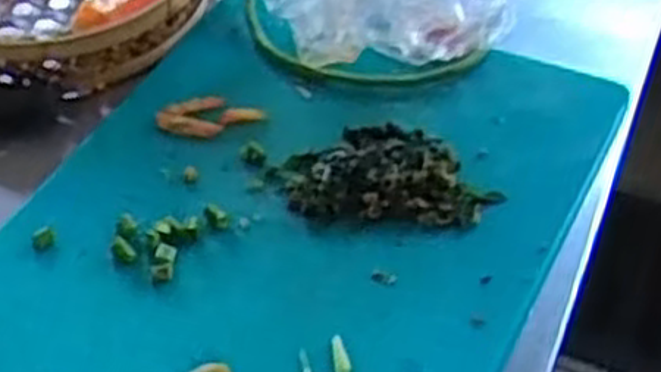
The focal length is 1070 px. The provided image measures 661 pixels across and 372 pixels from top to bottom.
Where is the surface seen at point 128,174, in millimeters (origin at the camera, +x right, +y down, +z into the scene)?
(-105, -6, 552)

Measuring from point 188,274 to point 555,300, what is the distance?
175 millimetres

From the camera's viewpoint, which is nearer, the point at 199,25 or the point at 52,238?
the point at 52,238

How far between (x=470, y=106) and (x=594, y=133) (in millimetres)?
68

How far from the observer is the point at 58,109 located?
1.973 feet

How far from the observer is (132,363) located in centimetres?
46.6

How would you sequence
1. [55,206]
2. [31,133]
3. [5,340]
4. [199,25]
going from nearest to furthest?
[5,340]
[55,206]
[31,133]
[199,25]

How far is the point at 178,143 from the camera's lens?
0.575 meters

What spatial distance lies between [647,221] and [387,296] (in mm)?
1502

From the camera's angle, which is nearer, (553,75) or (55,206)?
(55,206)

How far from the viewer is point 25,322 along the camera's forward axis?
481 mm

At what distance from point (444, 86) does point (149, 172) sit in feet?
0.589

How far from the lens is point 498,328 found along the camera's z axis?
0.494 m

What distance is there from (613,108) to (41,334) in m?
0.338

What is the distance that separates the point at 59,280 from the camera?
50.0 centimetres

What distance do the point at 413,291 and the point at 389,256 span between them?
24 mm

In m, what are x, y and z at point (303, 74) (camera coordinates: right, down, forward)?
(-0.016, -0.064, 0.623)

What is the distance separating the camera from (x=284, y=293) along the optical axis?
1.642 feet

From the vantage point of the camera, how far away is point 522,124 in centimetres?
60.1

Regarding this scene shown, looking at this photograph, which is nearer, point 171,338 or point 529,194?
point 171,338

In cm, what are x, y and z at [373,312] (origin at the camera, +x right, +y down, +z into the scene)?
(2.0, 5.9, 49.4)

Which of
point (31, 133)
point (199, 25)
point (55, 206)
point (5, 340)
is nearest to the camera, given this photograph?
point (5, 340)

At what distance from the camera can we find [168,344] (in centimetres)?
47.0
